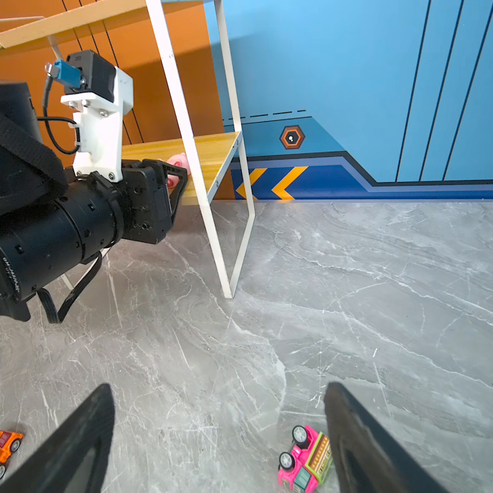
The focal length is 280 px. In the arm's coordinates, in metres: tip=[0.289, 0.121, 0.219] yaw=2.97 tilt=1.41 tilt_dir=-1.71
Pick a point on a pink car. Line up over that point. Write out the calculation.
Pink car: at (306, 461)
Where the gripper would land: below the picture
Error right in the picture ≈ 0.038 m
Error up in the picture ≈ 0.035 m
Picture right, in the arm's axes = (cos(yaw), sin(yaw)) = (cos(2.97), sin(2.97)) = (-0.985, 0.171)
Picture up, in the arm's axes = (-sin(yaw), cos(yaw)) = (-0.171, -0.985)
Move = error right × picture right + error up × picture up = 0.038 × (-0.985, 0.171) + 0.035 × (-0.171, -0.985) = (-0.043, -0.028) m
New position = tip + move = (0.289, 0.121) + (-0.043, -0.028) = (0.246, 0.093) m
Distance to move = √((-0.043)² + (-0.028)²) = 0.051 m
Lined up before moving (within 0.02 m)? 0.051 ≥ 0.02, so no
